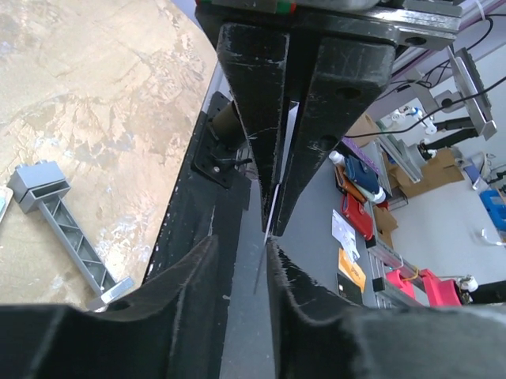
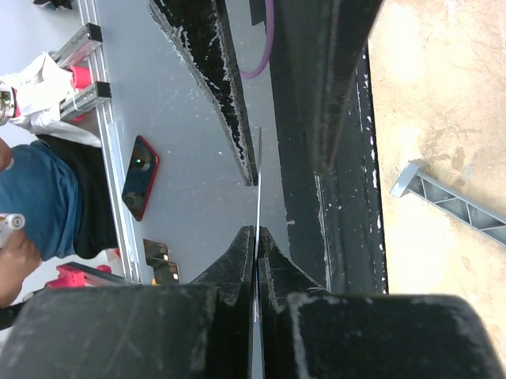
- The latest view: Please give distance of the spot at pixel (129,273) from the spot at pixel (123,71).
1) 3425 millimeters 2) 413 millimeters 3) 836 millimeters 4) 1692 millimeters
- 2)
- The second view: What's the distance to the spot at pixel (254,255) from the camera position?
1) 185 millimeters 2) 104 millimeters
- 2)
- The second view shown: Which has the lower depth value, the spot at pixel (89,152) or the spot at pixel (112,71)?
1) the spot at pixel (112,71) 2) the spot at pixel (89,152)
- 1)
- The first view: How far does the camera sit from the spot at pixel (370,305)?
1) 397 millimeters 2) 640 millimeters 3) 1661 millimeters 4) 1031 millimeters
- 2)
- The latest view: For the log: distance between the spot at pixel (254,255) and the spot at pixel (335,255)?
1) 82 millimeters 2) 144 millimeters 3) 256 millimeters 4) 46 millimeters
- 3)
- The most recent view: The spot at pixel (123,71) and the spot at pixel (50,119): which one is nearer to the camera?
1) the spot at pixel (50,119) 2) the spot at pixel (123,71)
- 2)
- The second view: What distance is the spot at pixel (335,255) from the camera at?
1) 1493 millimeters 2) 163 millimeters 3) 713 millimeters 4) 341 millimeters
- 4)
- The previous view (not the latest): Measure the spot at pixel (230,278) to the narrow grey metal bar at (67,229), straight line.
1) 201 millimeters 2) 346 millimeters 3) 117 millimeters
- 1)
